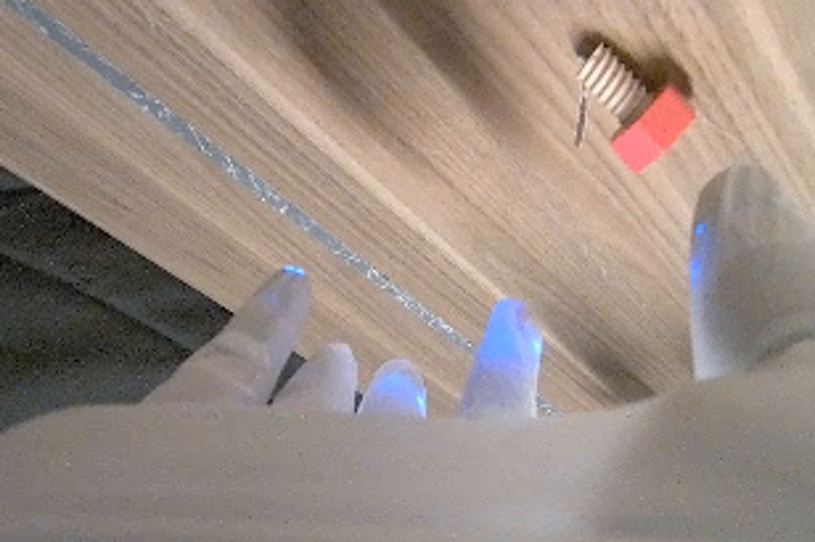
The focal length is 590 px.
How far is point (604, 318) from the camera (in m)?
0.315
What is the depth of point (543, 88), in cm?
19.8
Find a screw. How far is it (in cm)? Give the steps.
Pixel: (654, 115)
Opposite edges: (585, 60), (669, 144)
Span in the image = sqrt((669 - 585)^2 + (144 - 60)^2) = 119 px
Actual span ≈ 3.4 cm
Depth = focal length * actual span / span in the image = 590 * 3.4 / 119 = 16.9 cm
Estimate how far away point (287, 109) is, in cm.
26.3
